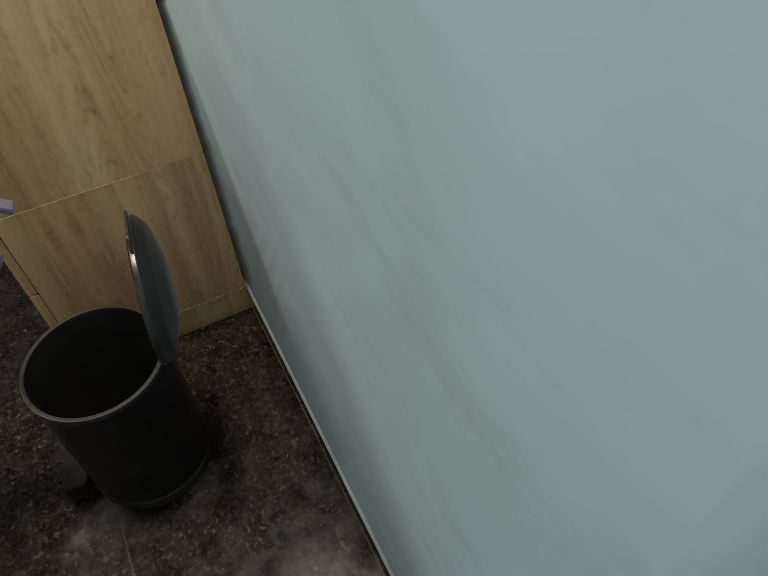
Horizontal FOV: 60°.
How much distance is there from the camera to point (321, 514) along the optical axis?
1.314m

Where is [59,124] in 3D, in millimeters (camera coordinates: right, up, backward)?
(-556, 280, -1145)

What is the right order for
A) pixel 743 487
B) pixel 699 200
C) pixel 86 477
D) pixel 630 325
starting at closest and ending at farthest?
pixel 699 200, pixel 743 487, pixel 630 325, pixel 86 477

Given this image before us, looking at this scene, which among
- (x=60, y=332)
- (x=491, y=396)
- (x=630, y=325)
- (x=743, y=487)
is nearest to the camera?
(x=743, y=487)

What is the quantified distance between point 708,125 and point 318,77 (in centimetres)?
33.4

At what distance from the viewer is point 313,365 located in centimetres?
108.0

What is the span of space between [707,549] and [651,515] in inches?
1.17

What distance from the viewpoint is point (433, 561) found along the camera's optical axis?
766 mm

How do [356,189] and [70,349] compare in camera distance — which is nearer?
[356,189]

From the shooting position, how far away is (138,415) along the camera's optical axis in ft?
3.726

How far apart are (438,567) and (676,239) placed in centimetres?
64.4

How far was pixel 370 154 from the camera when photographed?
0.424 metres

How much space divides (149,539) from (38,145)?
0.762m

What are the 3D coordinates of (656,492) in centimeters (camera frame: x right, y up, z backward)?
(10.7, -8.1, -26.4)

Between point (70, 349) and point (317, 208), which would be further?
point (70, 349)

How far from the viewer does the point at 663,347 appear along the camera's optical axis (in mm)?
224

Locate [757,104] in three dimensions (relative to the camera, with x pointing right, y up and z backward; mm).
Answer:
(87, 43, -156)

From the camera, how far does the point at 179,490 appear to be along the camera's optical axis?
4.390 feet

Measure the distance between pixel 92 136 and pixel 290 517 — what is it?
803 mm

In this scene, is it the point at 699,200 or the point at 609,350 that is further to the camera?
the point at 609,350

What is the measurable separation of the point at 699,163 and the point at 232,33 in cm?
58.7

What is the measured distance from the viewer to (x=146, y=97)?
1.184 m

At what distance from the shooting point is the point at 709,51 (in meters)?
0.163
